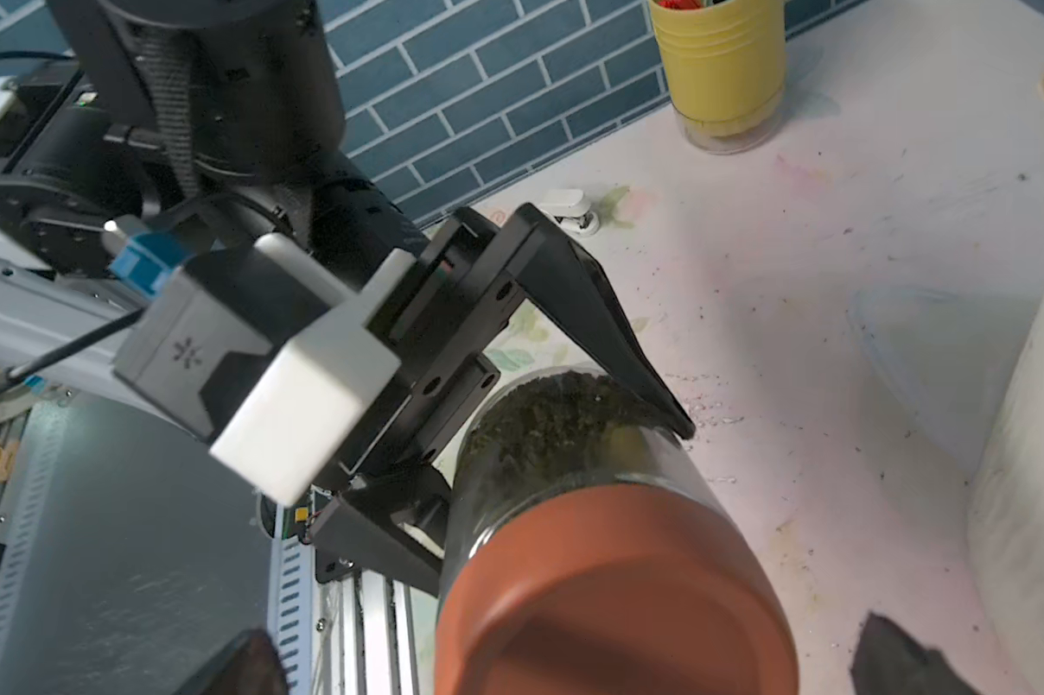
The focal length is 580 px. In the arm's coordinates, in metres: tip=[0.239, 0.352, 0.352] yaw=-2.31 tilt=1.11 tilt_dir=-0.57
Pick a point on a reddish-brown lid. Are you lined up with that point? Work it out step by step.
Reddish-brown lid: at (614, 669)
Spot straight below the gripper: (598, 669)
Gap right in the picture ≈ 0.001 m
Gap up in the picture ≈ 0.000 m
Picture right, in the arm's axes = (cos(yaw), sin(yaw)) = (cos(-2.31), sin(-2.31)) = (-0.674, -0.739)
Picture up, in the arm's axes = (-sin(yaw), cos(yaw)) = (0.739, -0.674)
Move = gap right * picture right + gap up * picture up = 0.001 * (-0.674, -0.739) + 0.000 * (0.739, -0.674) = (-0.001, -0.001) m
New position = tip + move = (0.239, 0.352) + (-0.001, -0.001) = (0.238, 0.351) m
Length of the move = sqrt((-0.001)^2 + (-0.001)^2) = 0.001 m
Lined up (within 0.02 m)? 0.001 < 0.02, so yes
